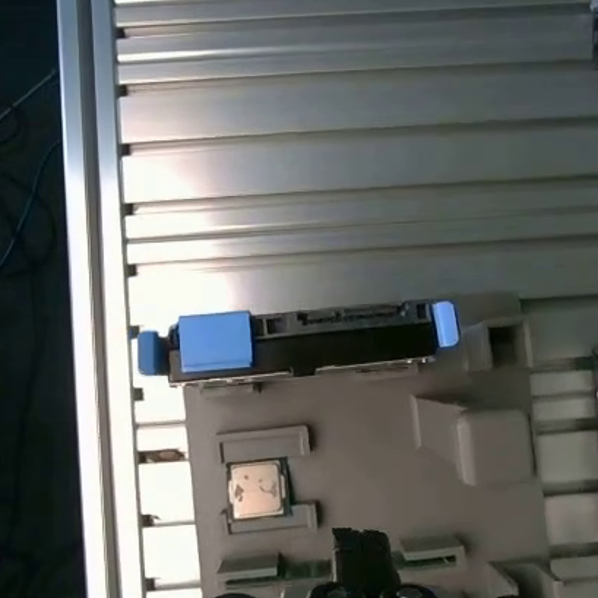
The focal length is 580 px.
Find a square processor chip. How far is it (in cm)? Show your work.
Pixel: (258, 489)
Edge pixels: (228, 493), (289, 486)
Span in pixels = √((289 − 228)² + (493 − 486)²) = 61 px
True span ≈ 3.7 cm
Distance = focal length × true span ÷ span in pixels = 580 × 3.7 ÷ 61 = 35.2 cm
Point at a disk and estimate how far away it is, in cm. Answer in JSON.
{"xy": [299, 339], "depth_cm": 21.5}
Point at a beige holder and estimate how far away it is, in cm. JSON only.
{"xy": [350, 458], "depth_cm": 35.8}
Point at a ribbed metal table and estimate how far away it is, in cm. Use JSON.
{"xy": [364, 151], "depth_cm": 37.5}
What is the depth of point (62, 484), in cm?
113.2
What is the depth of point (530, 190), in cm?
37.6
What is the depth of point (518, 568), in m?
0.351
